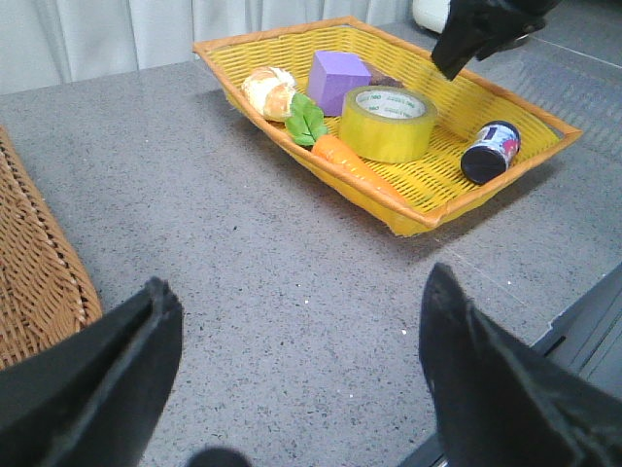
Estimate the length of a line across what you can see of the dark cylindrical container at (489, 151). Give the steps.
Real span ≈ 8.2 cm
Edges: (471, 181), (511, 124)
Span in pixels = √((511 − 471)² + (181 − 124)²) = 70 px
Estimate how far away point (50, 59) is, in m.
0.633
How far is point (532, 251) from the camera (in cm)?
46.0
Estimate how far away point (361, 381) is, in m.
0.335
